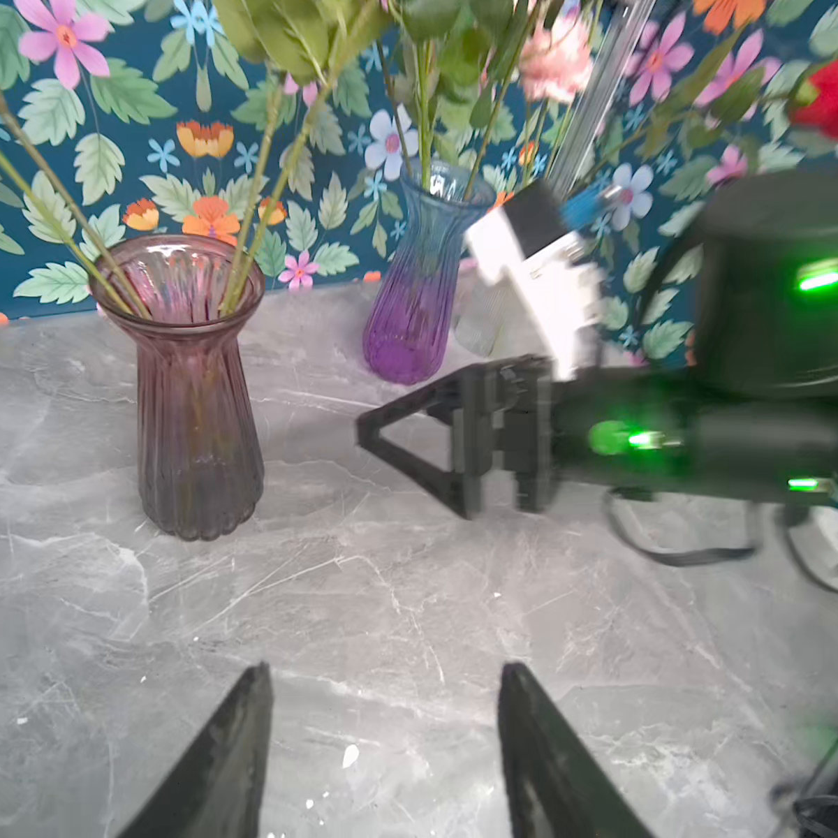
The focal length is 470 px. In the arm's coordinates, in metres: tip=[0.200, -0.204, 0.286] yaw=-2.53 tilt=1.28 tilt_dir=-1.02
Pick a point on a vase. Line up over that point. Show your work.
Vase: at (200, 455)
Spot straight below the gripper: below the image
Offset right in the image ~ -0.101 m
Offset up in the image ~ 0.200 m
Image right, in the arm's axes = (cos(yaw), sin(yaw)) = (cos(-2.53), sin(-2.53)) = (-0.819, -0.574)
Image up, in the arm's axes = (-sin(yaw), cos(yaw)) = (0.574, -0.819)
Move = offset right * image right + offset up * image up = -0.101 * (-0.819, -0.574) + 0.200 * (0.574, -0.819) = (0.198, -0.106) m
Target = tip + move = (0.200, -0.204) + (0.198, -0.106) = (0.398, -0.310) m
Length of the move = sqrt(0.198**2 + (-0.106)**2) = 0.225 m
Lined up before the move (within 0.02 m)? 0.225 >= 0.02, so no
